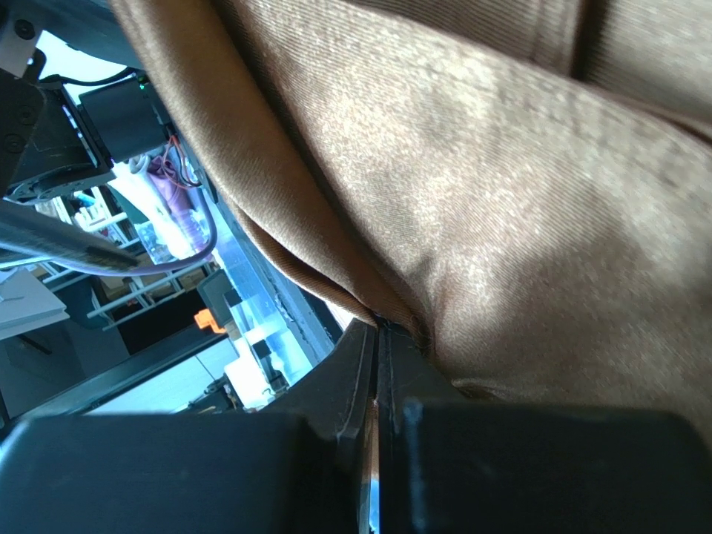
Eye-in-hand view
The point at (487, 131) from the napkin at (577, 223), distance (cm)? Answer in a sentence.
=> The Euclidean distance from the point at (487, 131) to the napkin at (577, 223) measures 2.1 cm.
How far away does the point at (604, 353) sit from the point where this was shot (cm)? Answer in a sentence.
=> In camera coordinates, the point at (604, 353) has a depth of 8.0 cm.
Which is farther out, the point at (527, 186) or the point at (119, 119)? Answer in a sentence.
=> Of the point at (527, 186) and the point at (119, 119), the one with the larger depth is the point at (119, 119).
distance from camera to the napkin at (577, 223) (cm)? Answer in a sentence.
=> The distance from the camera to the napkin at (577, 223) is 7.1 cm.
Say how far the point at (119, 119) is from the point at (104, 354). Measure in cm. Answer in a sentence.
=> From the point at (119, 119) to the point at (104, 354) it is 463.7 cm.
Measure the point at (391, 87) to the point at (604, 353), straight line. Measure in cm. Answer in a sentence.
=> The segment joining the point at (391, 87) and the point at (604, 353) has a length of 6.2 cm.
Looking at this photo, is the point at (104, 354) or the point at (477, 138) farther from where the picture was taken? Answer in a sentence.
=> Of the pair the point at (104, 354) and the point at (477, 138), the one farther out is the point at (104, 354).
